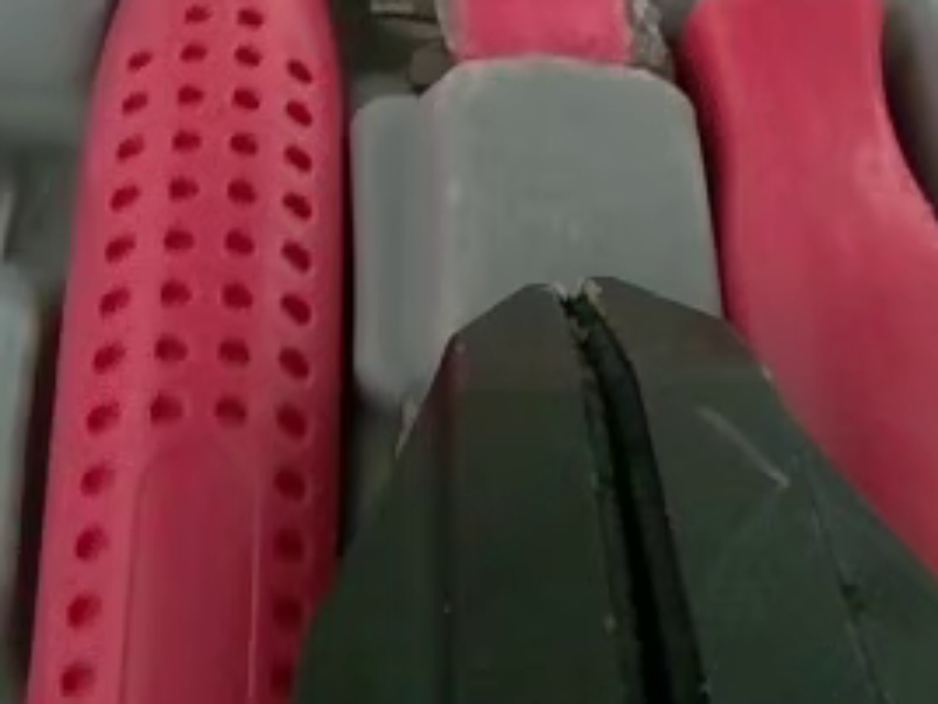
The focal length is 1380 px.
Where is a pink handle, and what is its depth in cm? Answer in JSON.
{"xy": [197, 429], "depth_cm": 9.7}
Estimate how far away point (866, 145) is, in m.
0.113
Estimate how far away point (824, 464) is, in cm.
7.3
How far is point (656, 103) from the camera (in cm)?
11.6
